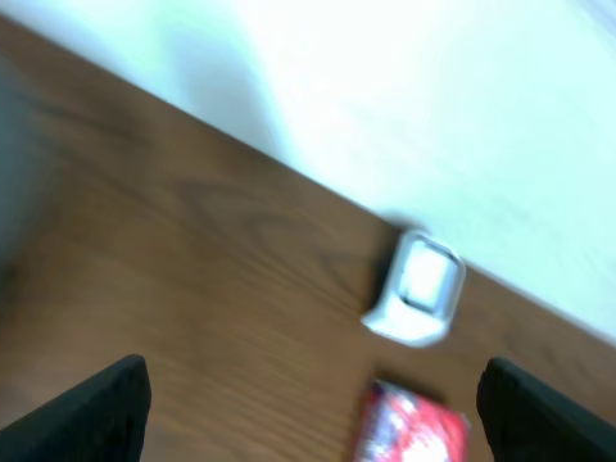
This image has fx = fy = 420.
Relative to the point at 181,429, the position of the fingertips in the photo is higher.
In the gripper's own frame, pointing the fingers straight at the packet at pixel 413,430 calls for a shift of 11 cm right and 32 cm down.
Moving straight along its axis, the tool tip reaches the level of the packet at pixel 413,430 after 24 cm.
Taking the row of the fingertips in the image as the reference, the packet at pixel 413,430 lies below it.
